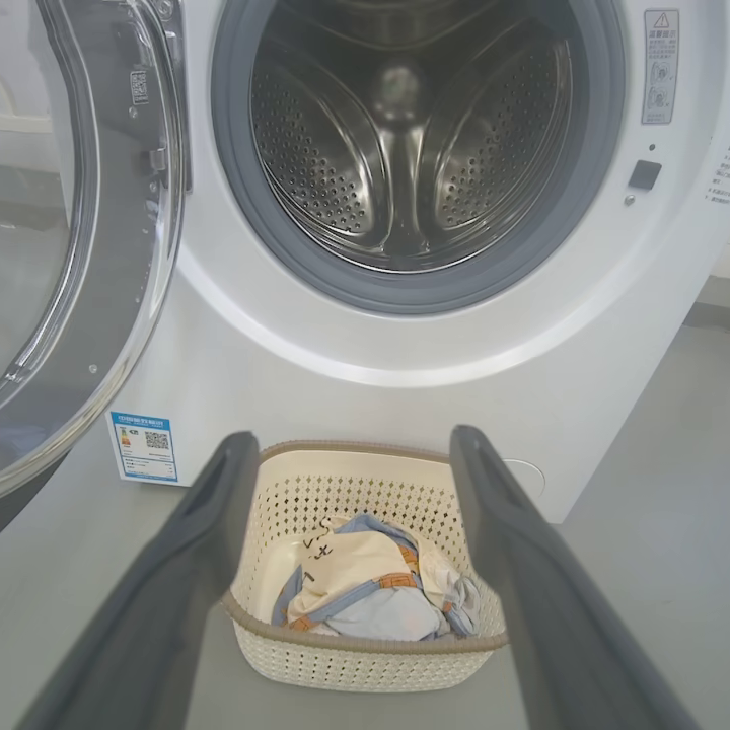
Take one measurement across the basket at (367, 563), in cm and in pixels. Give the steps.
Actual size ~ 22.7 cm
Opposite edges: (360, 690), (375, 446)
Size in the image = sqrt((375 - 360)**2 + (690 - 446)**2) = 244 px
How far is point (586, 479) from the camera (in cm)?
58.8
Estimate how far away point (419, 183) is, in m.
0.45
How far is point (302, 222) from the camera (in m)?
0.45
